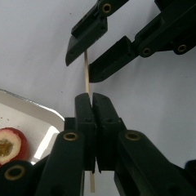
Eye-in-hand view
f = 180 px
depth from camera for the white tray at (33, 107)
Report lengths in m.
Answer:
0.141 m or so.
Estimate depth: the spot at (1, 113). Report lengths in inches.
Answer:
Roughly 5.8 in from the viewpoint.
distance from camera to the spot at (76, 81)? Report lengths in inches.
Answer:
Estimated at 6.8 in.
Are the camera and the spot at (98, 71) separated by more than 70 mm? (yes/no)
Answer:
yes
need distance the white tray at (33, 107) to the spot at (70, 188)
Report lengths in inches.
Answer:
approx 4.2 in
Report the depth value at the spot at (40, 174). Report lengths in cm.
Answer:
Roughly 6.0 cm.
